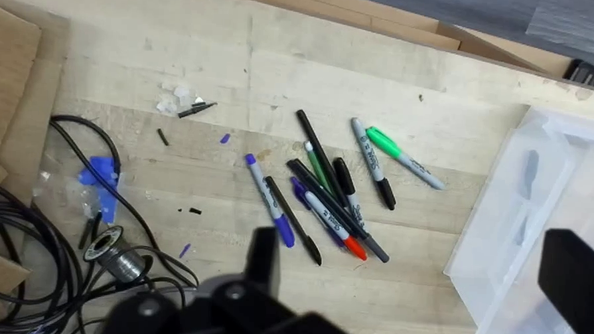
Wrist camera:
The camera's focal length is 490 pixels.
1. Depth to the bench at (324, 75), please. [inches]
21.1in
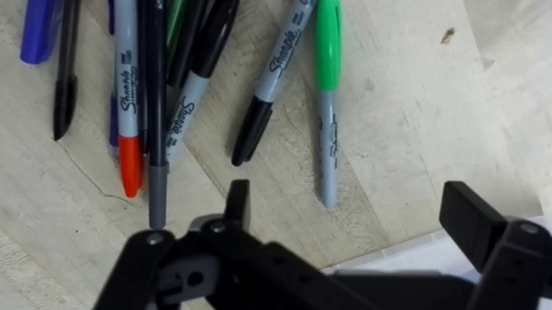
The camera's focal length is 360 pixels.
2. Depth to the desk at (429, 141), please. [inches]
8.8in
